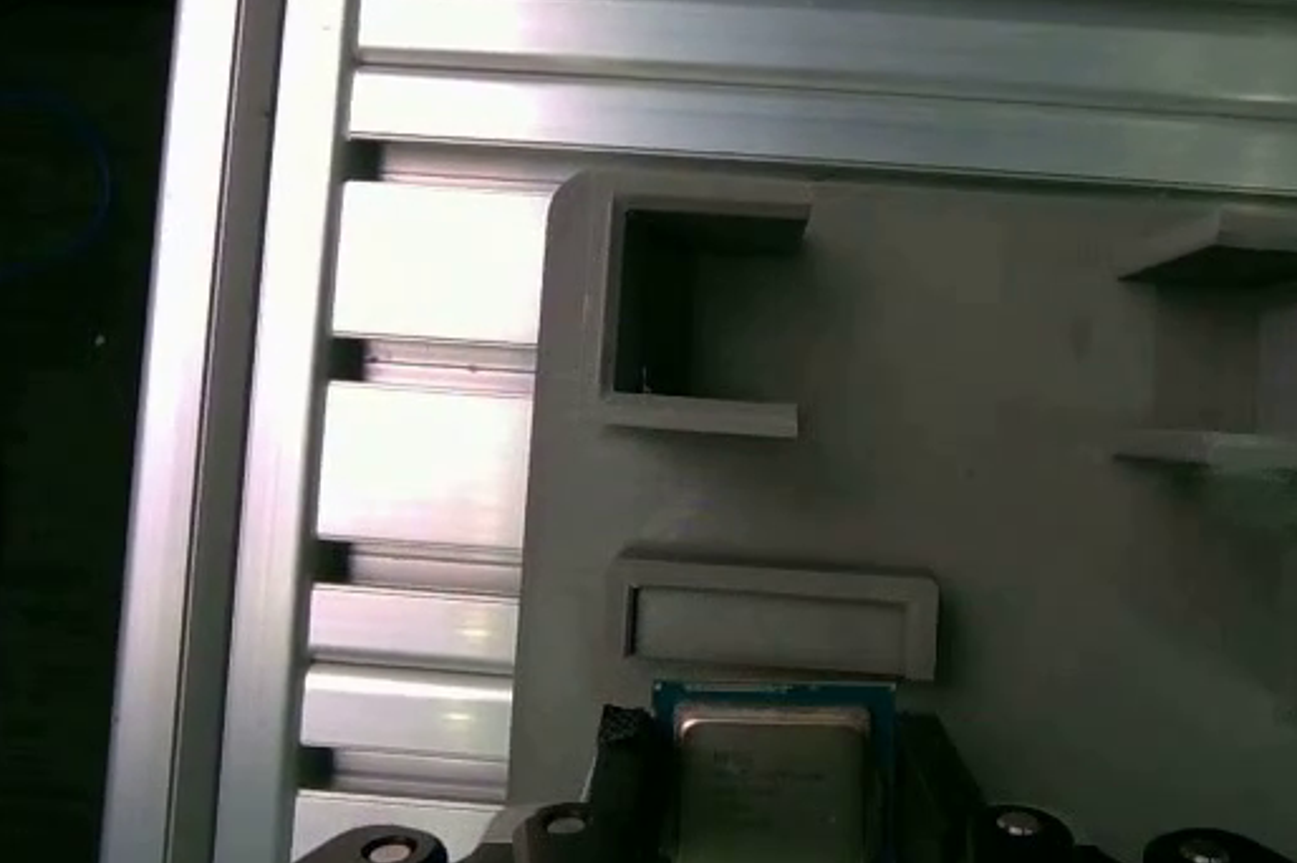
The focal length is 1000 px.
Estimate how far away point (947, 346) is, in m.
0.19
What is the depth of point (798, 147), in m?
0.20
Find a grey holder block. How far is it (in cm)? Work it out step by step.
Location: (740, 614)
Opposite edges: (611, 603), (933, 628)
Size in pixels = √((933 − 611)² + (628 − 603)²) = 323 px
Actual size ≈ 5.6 cm
Distance from the camera = focal length × actual size ÷ size in pixels = 1000 × 5.6 ÷ 323 = 17.3 cm
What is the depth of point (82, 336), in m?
1.06
